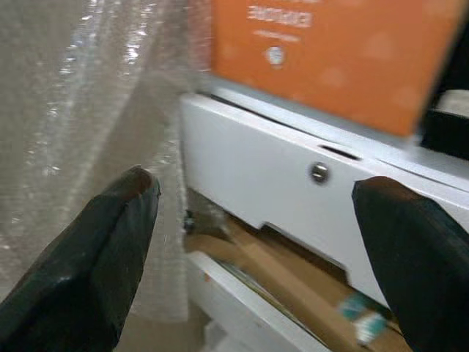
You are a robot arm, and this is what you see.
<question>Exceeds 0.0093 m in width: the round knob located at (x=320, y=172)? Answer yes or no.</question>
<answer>yes</answer>
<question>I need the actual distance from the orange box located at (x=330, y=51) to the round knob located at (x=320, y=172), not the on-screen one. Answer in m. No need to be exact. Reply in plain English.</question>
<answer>I'd say 0.11 m.</answer>
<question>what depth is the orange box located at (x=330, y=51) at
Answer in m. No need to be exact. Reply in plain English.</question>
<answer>0.25 m.</answer>
